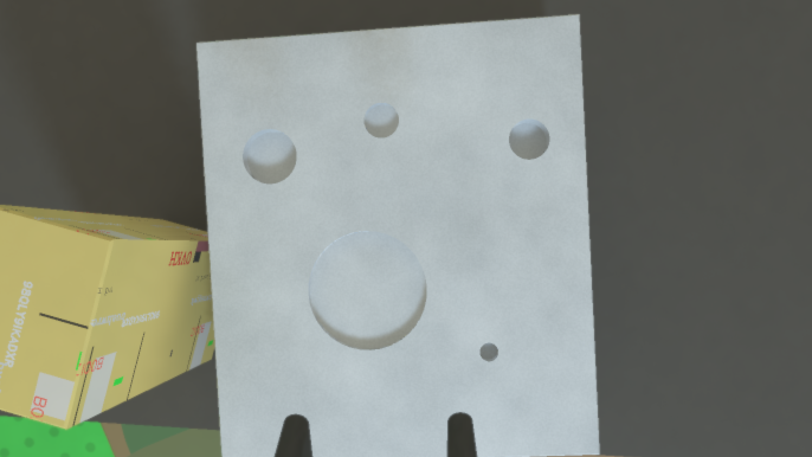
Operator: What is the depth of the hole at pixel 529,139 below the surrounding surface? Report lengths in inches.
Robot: 0.3
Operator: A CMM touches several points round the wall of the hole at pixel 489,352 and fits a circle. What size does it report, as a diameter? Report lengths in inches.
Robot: 0.3
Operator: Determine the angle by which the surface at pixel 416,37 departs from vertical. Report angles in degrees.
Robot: 90
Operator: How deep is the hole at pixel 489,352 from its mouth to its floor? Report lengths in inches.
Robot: 0.2
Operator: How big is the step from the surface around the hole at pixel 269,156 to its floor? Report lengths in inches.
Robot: 0.2
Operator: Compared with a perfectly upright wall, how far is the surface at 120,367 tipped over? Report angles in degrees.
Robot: 0
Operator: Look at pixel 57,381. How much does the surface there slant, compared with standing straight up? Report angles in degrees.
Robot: 90
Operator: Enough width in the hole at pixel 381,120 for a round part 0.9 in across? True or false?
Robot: false
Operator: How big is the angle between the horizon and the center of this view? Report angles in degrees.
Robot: 86
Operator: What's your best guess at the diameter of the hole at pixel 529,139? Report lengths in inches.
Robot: 0.6
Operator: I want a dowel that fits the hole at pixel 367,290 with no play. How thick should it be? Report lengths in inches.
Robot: 1.8
